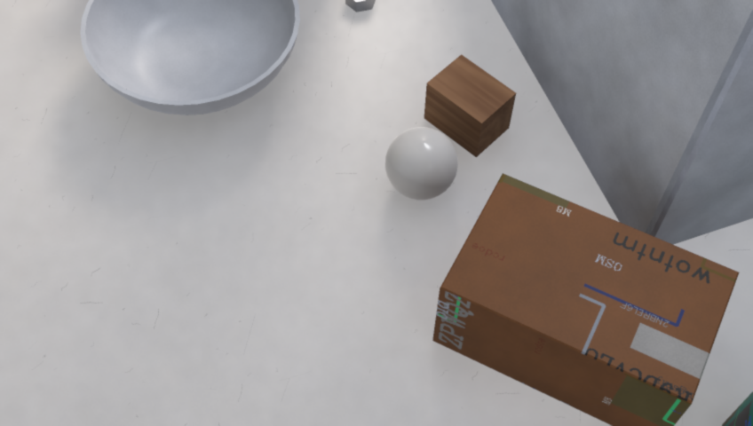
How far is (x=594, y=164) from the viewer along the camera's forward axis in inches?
22.55

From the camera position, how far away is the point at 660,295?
46.6 cm

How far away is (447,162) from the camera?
1.779 ft

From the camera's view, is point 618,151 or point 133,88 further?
point 133,88

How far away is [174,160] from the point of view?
1.918ft

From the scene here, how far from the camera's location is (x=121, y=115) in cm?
60.2

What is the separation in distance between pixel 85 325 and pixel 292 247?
4.83 inches

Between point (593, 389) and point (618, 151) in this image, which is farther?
point (618, 151)

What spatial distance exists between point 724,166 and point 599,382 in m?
0.13

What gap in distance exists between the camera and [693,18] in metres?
0.43

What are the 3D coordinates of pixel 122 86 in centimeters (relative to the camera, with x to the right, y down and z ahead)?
(-15.7, -7.8, 58.8)

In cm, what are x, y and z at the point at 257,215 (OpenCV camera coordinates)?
(-7.0, 0.1, 56.4)

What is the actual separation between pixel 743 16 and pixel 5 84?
1.478 feet

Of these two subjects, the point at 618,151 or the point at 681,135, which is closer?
the point at 681,135

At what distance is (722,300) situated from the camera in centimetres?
46.4

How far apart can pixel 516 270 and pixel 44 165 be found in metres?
0.30

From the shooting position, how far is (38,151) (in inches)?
23.13
